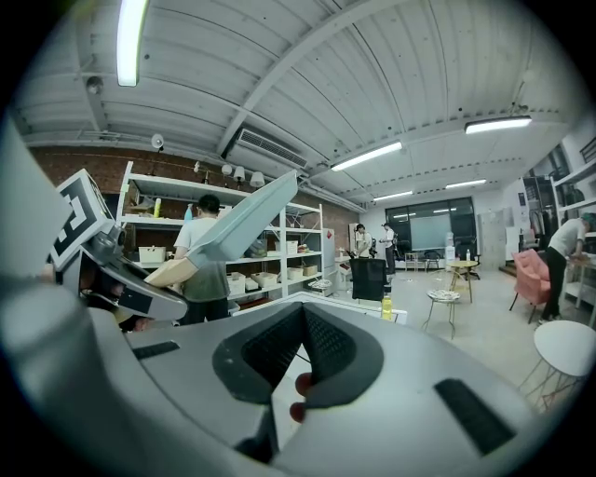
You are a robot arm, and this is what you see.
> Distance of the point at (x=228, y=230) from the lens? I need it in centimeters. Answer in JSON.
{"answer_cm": 14.2}
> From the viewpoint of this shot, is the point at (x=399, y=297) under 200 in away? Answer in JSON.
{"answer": true}
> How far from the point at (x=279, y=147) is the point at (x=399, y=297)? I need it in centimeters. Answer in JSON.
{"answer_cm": 361.3}
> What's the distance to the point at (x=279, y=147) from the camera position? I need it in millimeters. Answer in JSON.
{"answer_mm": 2018}
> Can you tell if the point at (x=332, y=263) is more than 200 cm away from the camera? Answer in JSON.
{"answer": true}
